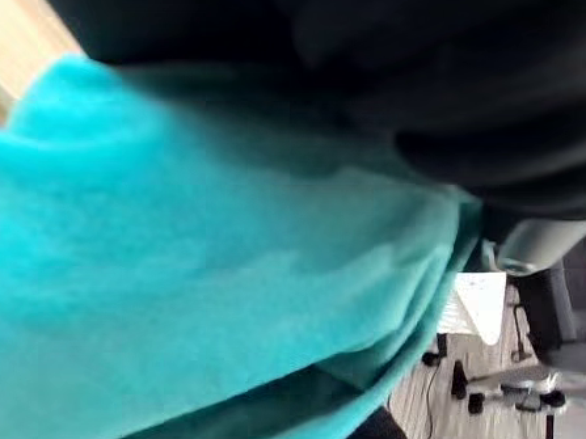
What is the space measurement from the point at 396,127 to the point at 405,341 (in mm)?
55

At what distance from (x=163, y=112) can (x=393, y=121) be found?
0.036 m

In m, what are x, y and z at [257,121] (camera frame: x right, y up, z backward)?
(-0.006, 0.016, -0.066)

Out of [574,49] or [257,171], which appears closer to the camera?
[574,49]

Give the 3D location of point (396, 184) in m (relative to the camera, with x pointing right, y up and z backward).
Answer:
(0.019, 0.006, -0.075)

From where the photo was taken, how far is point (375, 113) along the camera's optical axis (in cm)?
6.2

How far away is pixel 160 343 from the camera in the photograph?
0.077m

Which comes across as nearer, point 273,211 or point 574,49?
point 574,49

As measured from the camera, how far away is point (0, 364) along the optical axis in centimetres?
7.2

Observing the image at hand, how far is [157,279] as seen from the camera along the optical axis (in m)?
0.073

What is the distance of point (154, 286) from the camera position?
0.241 ft

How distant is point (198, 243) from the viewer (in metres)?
0.073

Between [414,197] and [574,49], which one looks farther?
[414,197]

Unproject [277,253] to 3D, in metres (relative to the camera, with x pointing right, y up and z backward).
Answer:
(-0.003, -0.006, -0.073)

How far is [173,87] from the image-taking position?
2.56 inches

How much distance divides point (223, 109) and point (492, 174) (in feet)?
0.140

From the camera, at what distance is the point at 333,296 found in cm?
7.8

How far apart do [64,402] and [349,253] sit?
0.064 m

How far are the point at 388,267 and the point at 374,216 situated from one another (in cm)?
1.3

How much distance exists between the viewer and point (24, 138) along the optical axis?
0.219ft
